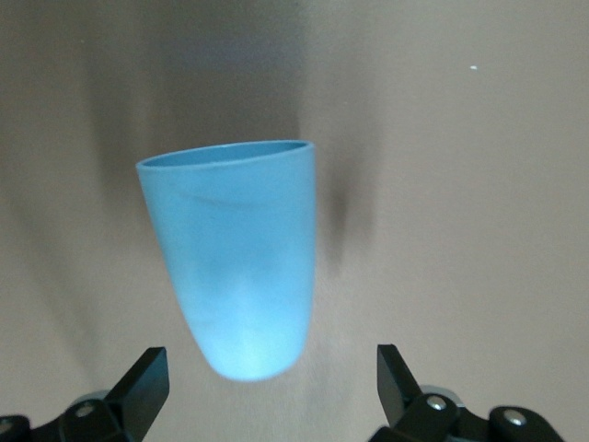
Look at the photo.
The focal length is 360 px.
Q1. How far to the left or right of where the gripper is pointing is the light-blue cup at (232, 206)? Answer in centimeters. Positive means right.
A1. -1.2

